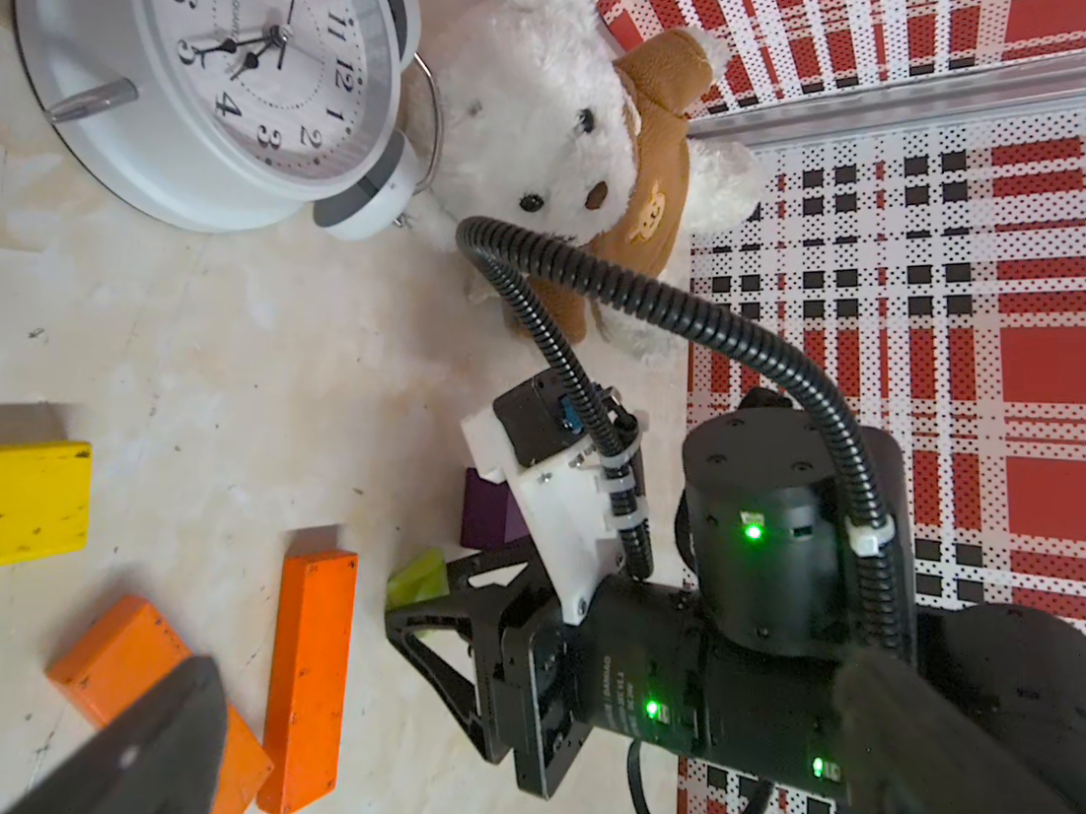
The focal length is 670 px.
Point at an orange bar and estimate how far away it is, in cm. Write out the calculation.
Pixel: (320, 577)
Opposite edges: (271, 681), (344, 688)
Apparent size = √((344 - 271)² + (688 - 681)²) = 73 px
Real size ≈ 3.0 cm
Distance = focal length × real size / apparent size = 670 × 3.0 / 73 = 27.5 cm
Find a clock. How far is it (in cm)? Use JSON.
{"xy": [215, 23], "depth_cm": 20.2}
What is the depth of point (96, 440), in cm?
21.1
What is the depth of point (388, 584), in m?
0.324
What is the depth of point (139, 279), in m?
0.224
